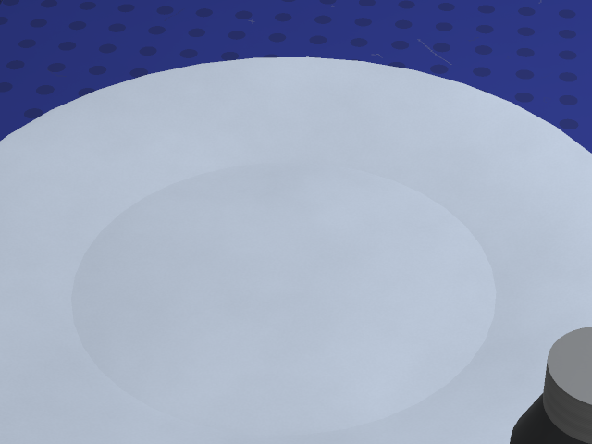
the plate seen at (286,259) range from camera (cm) ... 55.8
range to the surface at (67,428) (cm) ... 47.7
distance from camera to the surface at (373,436) (cm) ... 48.1
camera proximity the surface at (442,338) vs the surface at (388,93) ... surface at (442,338)
the plate seen at (286,259) ↔ the surface at (176,259) distance (cm) ... 4.1
Euclidean the surface at (373,436)–the surface at (388,93) (cm) ... 19.1
